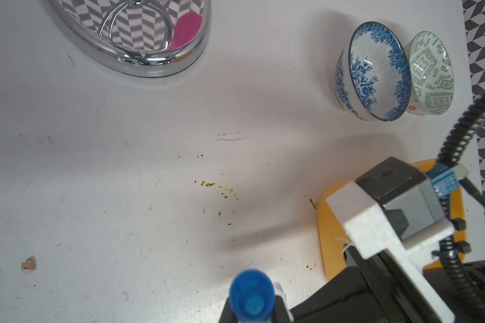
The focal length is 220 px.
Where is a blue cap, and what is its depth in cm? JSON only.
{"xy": [252, 290], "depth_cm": 7.6}
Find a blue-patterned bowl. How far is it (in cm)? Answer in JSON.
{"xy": [372, 79], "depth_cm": 33.8}
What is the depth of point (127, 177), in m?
0.211
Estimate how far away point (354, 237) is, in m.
0.117
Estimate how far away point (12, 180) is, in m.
0.177
